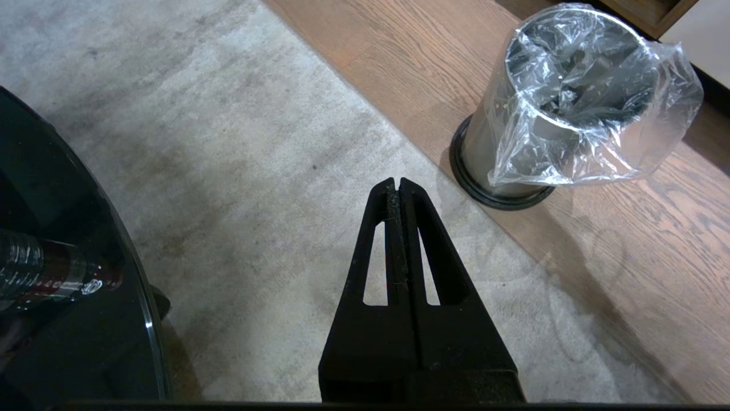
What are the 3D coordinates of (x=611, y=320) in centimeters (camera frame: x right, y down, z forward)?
(46.8, 19.8, 69.9)

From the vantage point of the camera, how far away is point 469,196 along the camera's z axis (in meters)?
0.77

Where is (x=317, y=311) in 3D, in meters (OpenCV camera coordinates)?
(-0.091, 0.186, 0.722)

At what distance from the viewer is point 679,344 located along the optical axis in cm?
68.5

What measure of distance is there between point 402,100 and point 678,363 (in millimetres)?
746

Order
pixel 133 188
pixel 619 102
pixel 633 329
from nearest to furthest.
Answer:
pixel 619 102
pixel 633 329
pixel 133 188

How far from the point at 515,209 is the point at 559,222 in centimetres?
9.4

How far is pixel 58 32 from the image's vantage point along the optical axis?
0.92m

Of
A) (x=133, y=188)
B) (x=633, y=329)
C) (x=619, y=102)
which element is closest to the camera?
(x=619, y=102)

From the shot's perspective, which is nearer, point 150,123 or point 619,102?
point 619,102

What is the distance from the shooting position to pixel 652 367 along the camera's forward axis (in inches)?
26.60

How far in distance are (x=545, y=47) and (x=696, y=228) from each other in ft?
1.78

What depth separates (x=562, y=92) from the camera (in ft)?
1.96

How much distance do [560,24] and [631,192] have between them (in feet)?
1.43

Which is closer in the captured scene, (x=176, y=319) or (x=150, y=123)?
(x=176, y=319)

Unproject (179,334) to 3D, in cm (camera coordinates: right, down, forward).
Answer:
(-35.9, 23.1, 71.9)

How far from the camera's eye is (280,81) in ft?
2.82

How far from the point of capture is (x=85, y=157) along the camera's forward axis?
822 mm

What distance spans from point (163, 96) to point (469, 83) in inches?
28.00

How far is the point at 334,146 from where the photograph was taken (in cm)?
81.1

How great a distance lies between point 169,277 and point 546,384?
75.0cm

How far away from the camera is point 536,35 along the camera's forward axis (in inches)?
20.09
